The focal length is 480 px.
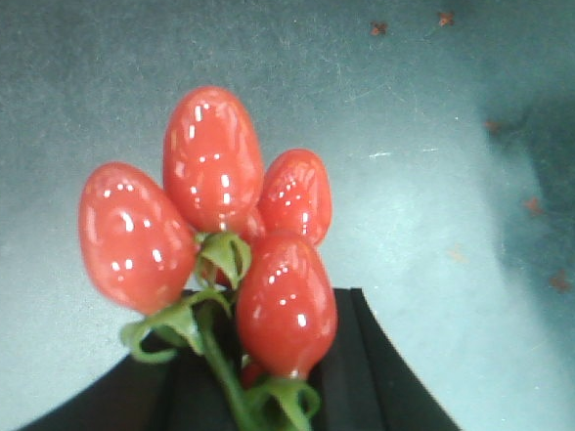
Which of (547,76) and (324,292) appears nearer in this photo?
(324,292)

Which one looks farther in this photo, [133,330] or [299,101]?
[299,101]

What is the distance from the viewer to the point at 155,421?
0.068m

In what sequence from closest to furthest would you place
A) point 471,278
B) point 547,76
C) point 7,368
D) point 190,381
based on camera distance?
point 190,381, point 7,368, point 471,278, point 547,76

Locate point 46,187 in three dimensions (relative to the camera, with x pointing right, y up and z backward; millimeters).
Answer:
(-142, 17, -281)

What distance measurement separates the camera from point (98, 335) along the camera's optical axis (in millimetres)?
281

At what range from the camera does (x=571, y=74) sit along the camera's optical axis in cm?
34.8

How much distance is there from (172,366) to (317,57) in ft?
0.892

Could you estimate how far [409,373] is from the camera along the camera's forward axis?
0.084 m

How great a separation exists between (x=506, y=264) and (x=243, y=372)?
28.7 cm

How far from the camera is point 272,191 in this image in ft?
0.386

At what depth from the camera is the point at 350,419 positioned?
72 millimetres

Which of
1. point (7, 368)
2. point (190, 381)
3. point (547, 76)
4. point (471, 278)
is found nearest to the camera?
point (190, 381)

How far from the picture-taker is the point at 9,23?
283 millimetres

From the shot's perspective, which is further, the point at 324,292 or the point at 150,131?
the point at 150,131

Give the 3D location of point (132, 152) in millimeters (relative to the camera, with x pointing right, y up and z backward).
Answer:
(-94, 38, -290)

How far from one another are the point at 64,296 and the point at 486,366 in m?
0.264

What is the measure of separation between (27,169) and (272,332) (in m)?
0.251

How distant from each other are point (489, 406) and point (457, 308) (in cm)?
6.4

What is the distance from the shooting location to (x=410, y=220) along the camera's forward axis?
1.046 ft

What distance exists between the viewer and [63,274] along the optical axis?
0.280 m

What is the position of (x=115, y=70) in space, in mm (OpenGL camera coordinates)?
(-106, 89, -292)

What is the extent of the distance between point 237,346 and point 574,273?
32.2 cm
